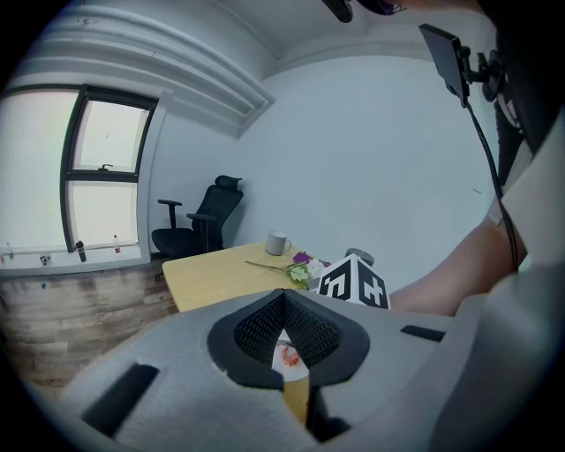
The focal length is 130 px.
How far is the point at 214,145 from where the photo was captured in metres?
1.377

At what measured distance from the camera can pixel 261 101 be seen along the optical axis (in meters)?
1.255

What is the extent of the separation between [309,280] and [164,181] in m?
1.608

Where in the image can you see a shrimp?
(289,359)

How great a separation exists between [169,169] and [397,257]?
2.130 metres

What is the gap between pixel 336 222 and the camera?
3.128 feet

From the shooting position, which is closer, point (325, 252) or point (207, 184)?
point (325, 252)

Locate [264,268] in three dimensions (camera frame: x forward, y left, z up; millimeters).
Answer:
(470, 67, -165)

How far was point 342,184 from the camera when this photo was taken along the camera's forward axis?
0.912m

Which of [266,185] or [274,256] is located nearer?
[274,256]

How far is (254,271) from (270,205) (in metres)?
0.924

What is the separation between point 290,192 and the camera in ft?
3.804

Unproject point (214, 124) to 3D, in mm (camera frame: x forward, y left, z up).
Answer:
(1261, 812, 1168)

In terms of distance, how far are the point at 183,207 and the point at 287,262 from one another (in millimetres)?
1451

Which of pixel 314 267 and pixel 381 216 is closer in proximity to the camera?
pixel 314 267

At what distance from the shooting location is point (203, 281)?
0.330 meters

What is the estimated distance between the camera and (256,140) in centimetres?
137.0

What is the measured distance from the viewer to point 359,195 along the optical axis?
0.847m
